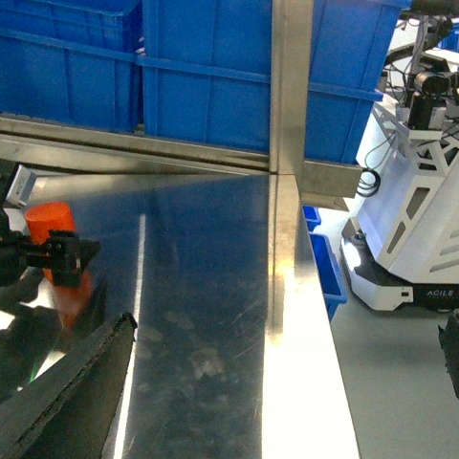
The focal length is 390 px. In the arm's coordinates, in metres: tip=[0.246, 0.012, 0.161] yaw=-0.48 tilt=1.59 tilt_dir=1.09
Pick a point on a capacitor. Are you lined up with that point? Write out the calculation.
Capacitor: pixel (53, 224)
Spot straight below the gripper: below the picture
Offset right in the picture ≈ -0.228 m
Offset up in the picture ≈ 0.297 m
Picture right, in the arm's axes = (cos(yaw), sin(yaw)) = (cos(-0.48), sin(-0.48)) = (0.887, -0.462)
Picture up, in the arm's axes = (-sin(yaw), cos(yaw)) = (0.462, 0.887)
Move = offset right × picture right + offset up × picture up = -0.228 × (0.887, -0.462) + 0.297 × (0.462, 0.887) = (-0.065, 0.369) m
Goal = tip + move = (0.246, 0.012) + (-0.065, 0.369) = (0.181, 0.381) m
Length of the move = √((-0.065)² + 0.369²) = 0.375 m
Lined up (within 0.02 m)? 0.375 ≥ 0.02, so no
